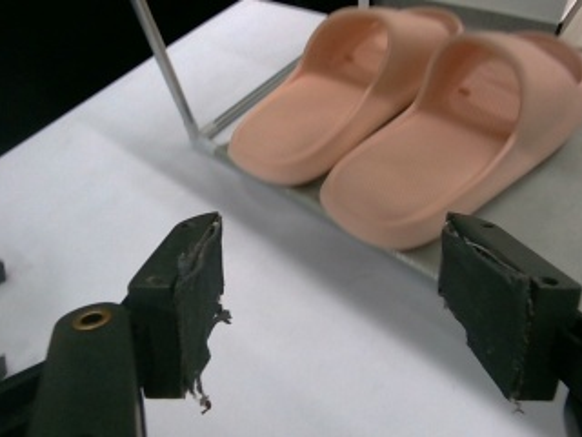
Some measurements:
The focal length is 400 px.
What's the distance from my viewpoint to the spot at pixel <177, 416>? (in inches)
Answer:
Approximately 9.1 inches.
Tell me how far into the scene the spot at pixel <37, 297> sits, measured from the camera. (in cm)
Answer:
Approximately 29.7 centimetres.
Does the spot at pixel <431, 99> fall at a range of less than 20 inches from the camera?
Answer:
Yes.
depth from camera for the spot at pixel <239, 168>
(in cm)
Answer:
Approximately 34.2 centimetres.
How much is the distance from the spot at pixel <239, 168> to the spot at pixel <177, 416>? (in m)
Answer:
Approximately 0.195 metres.
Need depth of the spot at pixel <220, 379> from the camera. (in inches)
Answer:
Approximately 9.4 inches.
